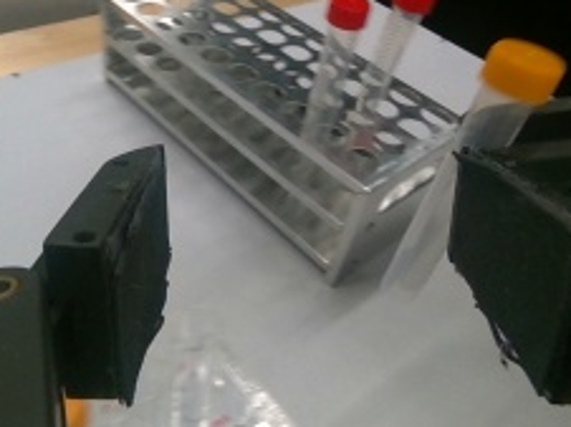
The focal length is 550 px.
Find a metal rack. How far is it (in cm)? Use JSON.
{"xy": [213, 56], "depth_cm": 33.7}
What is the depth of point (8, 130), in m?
0.368
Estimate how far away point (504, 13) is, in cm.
112.9
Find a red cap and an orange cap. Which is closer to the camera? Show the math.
Red cap: pixel (349, 6), depth ~ 26.4 cm
Orange cap: pixel (524, 69), depth ~ 15.4 cm
Compare the depths: 15.4 < 26.4
Answer: orange cap
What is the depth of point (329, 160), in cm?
27.2
